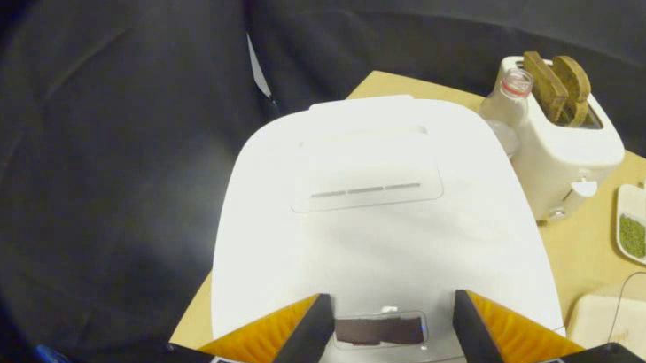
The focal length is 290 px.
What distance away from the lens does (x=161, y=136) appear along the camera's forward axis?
0.546 meters

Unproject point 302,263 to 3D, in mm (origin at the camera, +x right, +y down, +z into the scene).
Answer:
(-15, 58, 173)

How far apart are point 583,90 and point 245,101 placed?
2.253ft

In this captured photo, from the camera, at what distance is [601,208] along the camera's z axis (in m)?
0.274

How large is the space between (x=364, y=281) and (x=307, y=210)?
2.66 inches

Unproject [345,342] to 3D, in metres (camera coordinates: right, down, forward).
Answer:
(0.006, 0.105, 0.139)

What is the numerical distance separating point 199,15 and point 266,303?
2.012ft

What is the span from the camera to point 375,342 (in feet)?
0.442

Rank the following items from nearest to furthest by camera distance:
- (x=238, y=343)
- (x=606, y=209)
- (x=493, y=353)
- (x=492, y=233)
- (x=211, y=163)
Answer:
(x=493, y=353)
(x=238, y=343)
(x=492, y=233)
(x=606, y=209)
(x=211, y=163)

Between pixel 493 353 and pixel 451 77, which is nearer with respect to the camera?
pixel 493 353

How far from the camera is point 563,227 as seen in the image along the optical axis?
0.286 metres

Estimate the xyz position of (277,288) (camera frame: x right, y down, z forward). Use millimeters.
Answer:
(-32, 75, 166)

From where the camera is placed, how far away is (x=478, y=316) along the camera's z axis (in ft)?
0.327

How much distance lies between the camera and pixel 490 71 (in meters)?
0.360

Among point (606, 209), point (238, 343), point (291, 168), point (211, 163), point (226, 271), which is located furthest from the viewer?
point (211, 163)

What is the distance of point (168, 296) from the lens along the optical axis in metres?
0.698

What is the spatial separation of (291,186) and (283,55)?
0.447 metres

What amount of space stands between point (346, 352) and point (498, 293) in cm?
9.6

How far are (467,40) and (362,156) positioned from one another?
0.313m

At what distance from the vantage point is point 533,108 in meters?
0.238

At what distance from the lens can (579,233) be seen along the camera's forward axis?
27.1 cm

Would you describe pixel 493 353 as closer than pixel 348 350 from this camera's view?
Yes

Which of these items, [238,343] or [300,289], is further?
[300,289]
